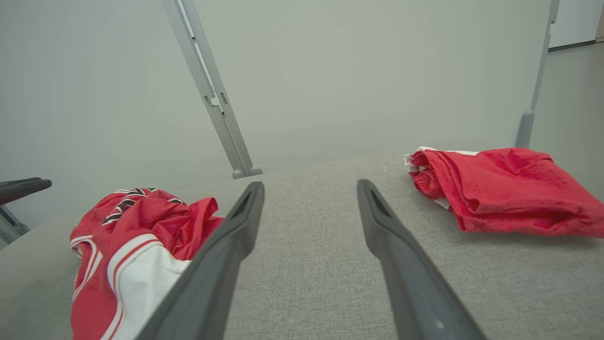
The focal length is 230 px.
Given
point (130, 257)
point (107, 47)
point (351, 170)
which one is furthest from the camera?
point (107, 47)

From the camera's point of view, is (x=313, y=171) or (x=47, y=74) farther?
(x=47, y=74)

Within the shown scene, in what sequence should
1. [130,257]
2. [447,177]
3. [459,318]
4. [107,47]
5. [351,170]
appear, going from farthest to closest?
[107,47], [351,170], [447,177], [130,257], [459,318]

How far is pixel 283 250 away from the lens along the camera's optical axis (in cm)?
27.6

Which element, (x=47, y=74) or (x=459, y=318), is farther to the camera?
(x=47, y=74)

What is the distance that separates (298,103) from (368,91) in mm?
216

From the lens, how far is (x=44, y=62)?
659mm

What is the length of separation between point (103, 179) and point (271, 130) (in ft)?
2.19

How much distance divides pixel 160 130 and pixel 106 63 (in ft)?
0.78

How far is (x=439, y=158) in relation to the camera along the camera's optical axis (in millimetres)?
283

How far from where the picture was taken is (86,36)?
2.082ft

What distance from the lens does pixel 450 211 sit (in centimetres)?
27.5

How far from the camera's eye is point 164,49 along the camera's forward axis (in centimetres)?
65.8

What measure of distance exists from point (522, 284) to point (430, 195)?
0.11 meters

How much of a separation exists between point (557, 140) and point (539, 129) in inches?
2.78

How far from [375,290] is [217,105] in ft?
2.28

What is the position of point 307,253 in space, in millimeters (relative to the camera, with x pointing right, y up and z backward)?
(7, -96, -265)

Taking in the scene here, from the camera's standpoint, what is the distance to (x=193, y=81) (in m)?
0.70

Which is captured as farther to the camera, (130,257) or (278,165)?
(278,165)

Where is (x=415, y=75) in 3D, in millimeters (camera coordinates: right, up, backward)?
(340, 281, -692)

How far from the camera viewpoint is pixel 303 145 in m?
0.79

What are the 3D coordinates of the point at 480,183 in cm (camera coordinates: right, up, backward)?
(18.9, -1.6, -24.2)

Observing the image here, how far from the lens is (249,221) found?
0.09 m
